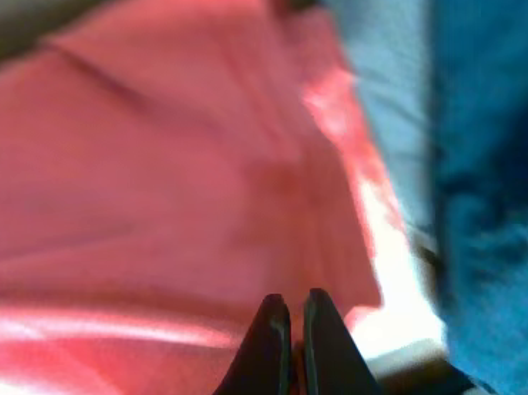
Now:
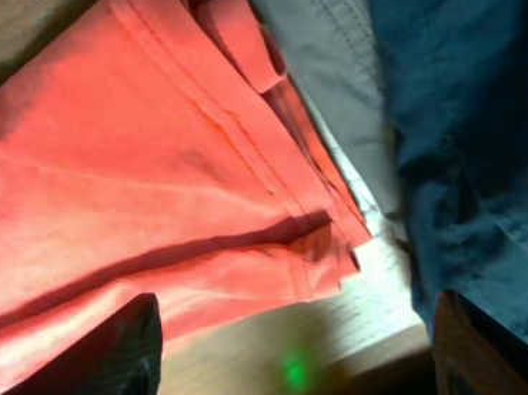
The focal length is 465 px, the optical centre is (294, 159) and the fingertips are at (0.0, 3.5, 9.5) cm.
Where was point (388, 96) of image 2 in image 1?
[436, 120]
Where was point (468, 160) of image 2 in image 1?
[502, 178]
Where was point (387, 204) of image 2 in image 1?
[422, 216]
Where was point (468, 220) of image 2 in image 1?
[497, 228]
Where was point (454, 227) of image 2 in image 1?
[483, 235]
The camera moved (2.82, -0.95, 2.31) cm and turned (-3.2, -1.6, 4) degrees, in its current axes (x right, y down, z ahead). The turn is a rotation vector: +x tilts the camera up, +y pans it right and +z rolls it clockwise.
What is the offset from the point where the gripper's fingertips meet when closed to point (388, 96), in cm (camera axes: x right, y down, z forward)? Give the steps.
Match in image 1: (436, 120)
Lens distortion: small
Corrected for the turn = (436, 120) rotated by (3.2, 1.6, -4) degrees = (447, 83)
Parallax in x = 447 - 388 = 59 px
Pixels from centre = 447 - 294 = 153 px
Depth = (focal length · move right - pixels from centre · move ahead) / parallax = (465 · 2.82 - 153 · 2.31) / 59 = (1311.3 - 353.43) / 59 = 957.87 / 59 = 16.2 cm
Right of the camera = (x - centre x) · depth / focal length = (388 - 294) · 16.2 / 465 = 3.3 cm
Down from the camera = (y - centre y) · depth / focal length = (96 - 159) · 16.2 / 465 = -2.2 cm
From the fingertips = (right, down, depth) - fingertips = (3.3, -2.2, 16.2) - (0.0, 3.5, 9.5) = (3.3, -5.7, 6.7) cm
Between the fingers? no
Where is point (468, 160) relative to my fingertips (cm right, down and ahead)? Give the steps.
Match in image 1: (502, 178)
Lens distortion: small
Corrected for the turn = (502, 178) rotated by (3.2, 1.6, -4) degrees = (518, 137)
Parallax in x = 518 - 468 = 50 px
Pixels from centre = 518 - 294 = 224 px
Depth = (focal length · move right - pixels from centre · move ahead) / parallax = (465 · 2.82 - 224 · 2.31) / 50 = (1311.3 - 517.44) / 50 = 793.86 / 50 = 15.9 cm
Right of the camera = (x - centre x) · depth / focal length = (468 - 294) · 15.9 / 465 = 5.9 cm
Down from the camera = (y - centre y) · depth / focal length = (160 - 159) · 15.9 / 465 = 0.0 cm
From the fingertips = (right, down, depth) - fingertips = (5.9, 0.0, 15.9) - (0.0, 3.5, 9.5) = (5.9, -3.5, 6.4) cm
Between the fingers? no
